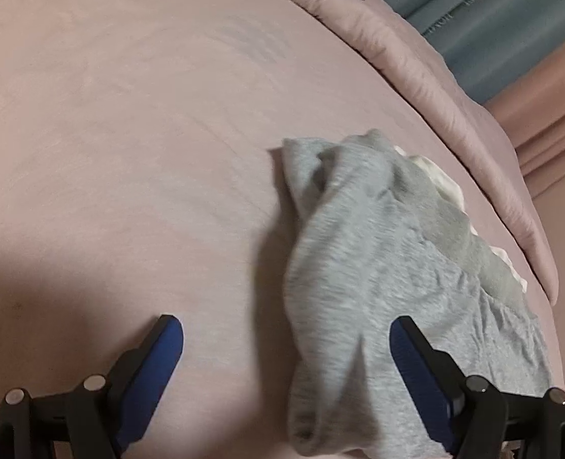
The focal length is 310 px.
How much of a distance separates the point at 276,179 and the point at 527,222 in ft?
2.622

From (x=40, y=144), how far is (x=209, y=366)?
129 millimetres

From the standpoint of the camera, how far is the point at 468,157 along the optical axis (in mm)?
576

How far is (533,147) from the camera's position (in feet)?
3.925

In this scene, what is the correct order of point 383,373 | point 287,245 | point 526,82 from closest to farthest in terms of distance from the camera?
point 383,373
point 287,245
point 526,82

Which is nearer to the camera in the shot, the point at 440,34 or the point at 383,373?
the point at 383,373

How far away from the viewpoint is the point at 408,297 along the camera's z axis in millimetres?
166

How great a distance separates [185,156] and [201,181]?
0.060 ft

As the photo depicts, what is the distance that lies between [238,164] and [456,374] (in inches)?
6.26

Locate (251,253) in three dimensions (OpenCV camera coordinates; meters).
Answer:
(-0.016, 0.012, 0.159)

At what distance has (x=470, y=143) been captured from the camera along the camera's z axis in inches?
22.01

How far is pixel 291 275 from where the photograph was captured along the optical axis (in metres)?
0.137

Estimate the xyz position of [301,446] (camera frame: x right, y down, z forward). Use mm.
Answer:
(7, 91, 108)

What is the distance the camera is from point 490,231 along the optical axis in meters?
0.520

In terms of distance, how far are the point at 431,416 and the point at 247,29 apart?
0.368m

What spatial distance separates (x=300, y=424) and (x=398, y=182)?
0.173 m

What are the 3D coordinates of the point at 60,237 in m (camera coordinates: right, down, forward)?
(-0.090, 0.002, 0.103)

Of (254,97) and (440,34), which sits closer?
(254,97)

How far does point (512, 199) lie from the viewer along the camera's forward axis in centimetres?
62.2

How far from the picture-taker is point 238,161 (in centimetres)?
18.6

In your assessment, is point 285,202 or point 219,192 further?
point 285,202

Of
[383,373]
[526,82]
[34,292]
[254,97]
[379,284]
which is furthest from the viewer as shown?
[526,82]

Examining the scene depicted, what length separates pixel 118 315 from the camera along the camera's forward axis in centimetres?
10.5
